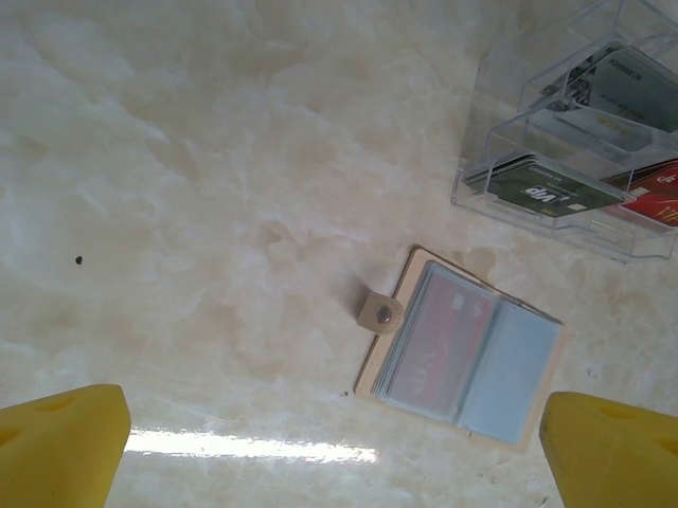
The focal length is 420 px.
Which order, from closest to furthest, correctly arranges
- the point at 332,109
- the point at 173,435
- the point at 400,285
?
1. the point at 173,435
2. the point at 332,109
3. the point at 400,285

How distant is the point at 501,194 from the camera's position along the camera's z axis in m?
0.29

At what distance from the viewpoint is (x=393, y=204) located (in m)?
0.27

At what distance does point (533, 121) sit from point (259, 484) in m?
0.27

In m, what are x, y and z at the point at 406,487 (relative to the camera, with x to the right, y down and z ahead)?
(0.051, 0.158, 0.284)

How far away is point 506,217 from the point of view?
30.4 centimetres

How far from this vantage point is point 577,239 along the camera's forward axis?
0.33 m

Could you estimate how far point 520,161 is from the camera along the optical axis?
9.57 inches

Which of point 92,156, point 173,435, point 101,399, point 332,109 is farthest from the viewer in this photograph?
point 332,109

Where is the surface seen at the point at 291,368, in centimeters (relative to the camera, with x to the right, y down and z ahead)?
(-2.4, 6.6, 24.8)

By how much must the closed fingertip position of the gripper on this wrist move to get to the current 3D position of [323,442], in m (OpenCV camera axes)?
(-0.006, 0.081, 0.165)

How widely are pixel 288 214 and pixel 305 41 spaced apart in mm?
101

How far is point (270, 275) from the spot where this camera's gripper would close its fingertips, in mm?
153

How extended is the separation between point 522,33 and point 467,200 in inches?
5.19

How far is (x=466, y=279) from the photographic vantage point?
285 mm

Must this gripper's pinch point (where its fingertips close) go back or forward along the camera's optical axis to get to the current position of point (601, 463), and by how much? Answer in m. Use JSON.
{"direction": "back", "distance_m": 0.019}

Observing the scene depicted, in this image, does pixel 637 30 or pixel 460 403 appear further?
pixel 460 403

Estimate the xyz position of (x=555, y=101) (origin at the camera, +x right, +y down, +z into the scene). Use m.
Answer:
(0.125, -0.087, 0.230)

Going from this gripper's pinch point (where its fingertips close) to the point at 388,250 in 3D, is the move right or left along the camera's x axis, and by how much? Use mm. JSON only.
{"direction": "right", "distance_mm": 35}

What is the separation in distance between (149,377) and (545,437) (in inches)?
7.55

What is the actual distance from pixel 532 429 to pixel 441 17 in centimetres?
31.1

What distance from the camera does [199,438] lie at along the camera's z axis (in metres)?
0.23

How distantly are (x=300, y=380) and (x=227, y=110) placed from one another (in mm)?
160

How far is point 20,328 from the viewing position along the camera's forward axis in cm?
19.5

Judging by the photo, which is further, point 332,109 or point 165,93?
point 332,109

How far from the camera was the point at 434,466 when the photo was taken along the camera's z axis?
0.961ft

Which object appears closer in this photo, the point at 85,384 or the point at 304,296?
the point at 85,384
